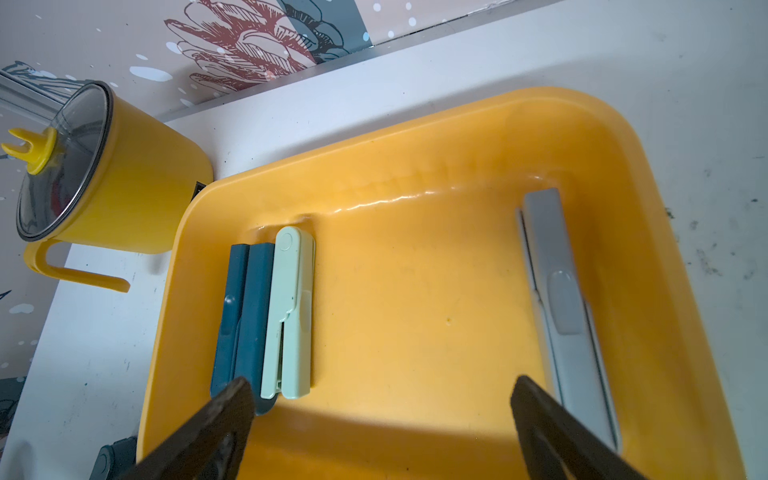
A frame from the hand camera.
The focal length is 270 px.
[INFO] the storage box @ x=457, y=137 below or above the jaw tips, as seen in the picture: Above.
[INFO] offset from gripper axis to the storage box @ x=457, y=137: 5.0 cm to the right; 6.2 cm up.
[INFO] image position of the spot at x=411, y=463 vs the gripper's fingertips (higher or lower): Lower.
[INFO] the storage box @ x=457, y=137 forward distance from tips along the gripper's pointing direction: 13.1 cm.
